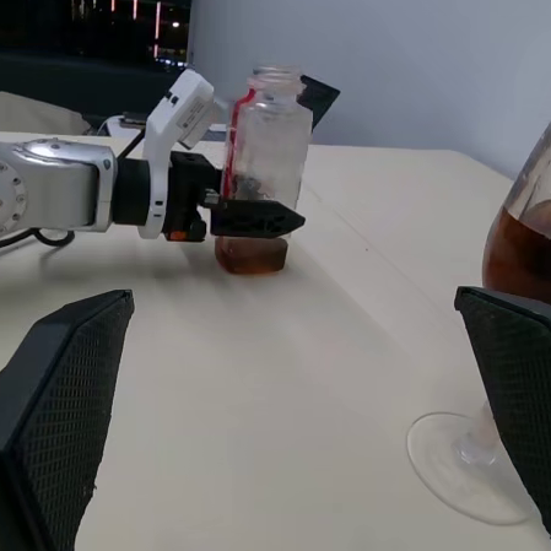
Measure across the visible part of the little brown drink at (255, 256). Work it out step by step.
Real size ≈ 6.1 cm
Edge pixels: (215, 255), (284, 257)
Apparent size = sqrt((284 - 215)^2 + (257 - 255)^2) = 69 px
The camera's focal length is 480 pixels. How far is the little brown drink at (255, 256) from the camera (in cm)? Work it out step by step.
Depth = focal length * real size / apparent size = 480 * 6.1 / 69 = 42.4 cm
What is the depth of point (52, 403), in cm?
6.4
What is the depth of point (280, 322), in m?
0.365
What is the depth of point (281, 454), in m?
0.259
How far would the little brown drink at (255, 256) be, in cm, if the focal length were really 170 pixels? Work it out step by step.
Depth = focal length * real size / apparent size = 170 * 6.1 / 69 = 15.0 cm
